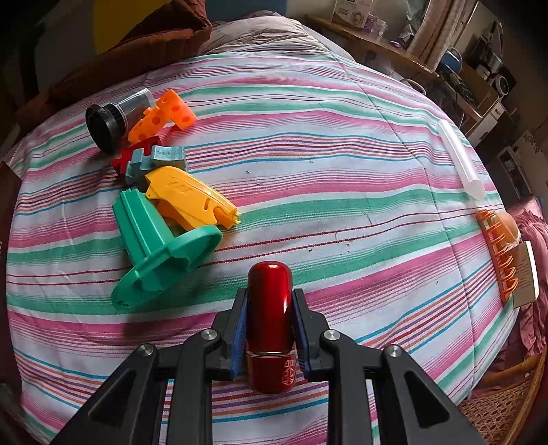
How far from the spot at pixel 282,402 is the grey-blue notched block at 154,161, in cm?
17.6 cm
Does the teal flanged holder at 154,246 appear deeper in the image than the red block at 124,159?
no
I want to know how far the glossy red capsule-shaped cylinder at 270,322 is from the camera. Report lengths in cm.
9.9 cm
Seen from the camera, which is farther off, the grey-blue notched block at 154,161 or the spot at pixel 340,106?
the spot at pixel 340,106
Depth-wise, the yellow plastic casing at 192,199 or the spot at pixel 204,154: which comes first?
the yellow plastic casing at 192,199
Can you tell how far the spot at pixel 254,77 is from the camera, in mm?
220 mm
